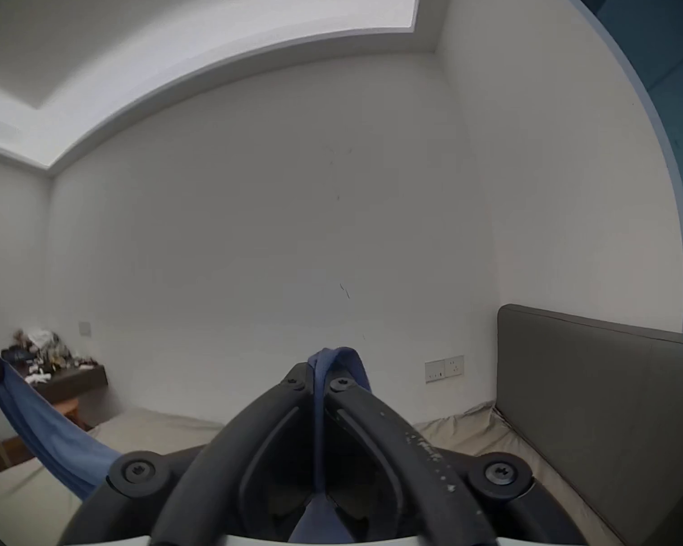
Q1. What distance is the spot at column 369, row 275 from the camera at? Use a full sentence.
A1. The distance between the camera and the spot at column 369, row 275 comes out to 1.03m.

Q2. How far is the spot at column 464, row 193 located from the spot at column 136, row 181? Use a full sentence.
A2. A string stretched from the spot at column 464, row 193 to the spot at column 136, row 181 would measure 1.75m.

Q3. Estimate the true distance between the spot at column 361, row 334 and the spot at column 166, row 121. Use a full sentence.
A3. The distance of the spot at column 361, row 334 from the spot at column 166, row 121 is about 1.62m.

Q4. I'd like the distance from the camera to the spot at column 361, row 334. Use a full sentence.
A4. The camera is separated from the spot at column 361, row 334 by 1.03m.

Q5. How distant is the spot at column 436, row 113 from the spot at column 369, row 275? Use a full sentence.
A5. The distance of the spot at column 369, row 275 from the spot at column 436, row 113 is about 0.84m.

Q6. Give me the range from the camera to the spot at column 136, row 181. Use a full sentence.
A6. The spot at column 136, row 181 lies at roughly 1.11m from the camera.

Q7. What distance is the spot at column 436, row 113 from the camera at? Use a full sentence.
A7. The distance between the lens and the spot at column 436, row 113 is 1.01m.

